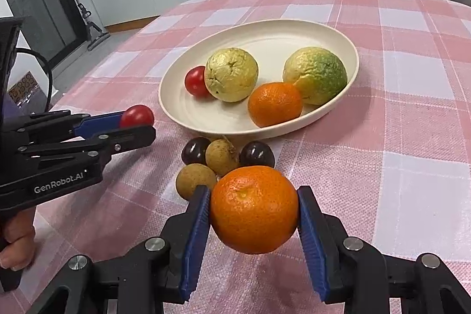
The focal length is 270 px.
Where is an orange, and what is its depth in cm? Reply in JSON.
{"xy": [254, 209], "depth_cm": 10.1}
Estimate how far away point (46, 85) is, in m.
1.263
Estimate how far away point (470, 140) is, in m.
0.162
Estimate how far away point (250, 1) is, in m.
0.476
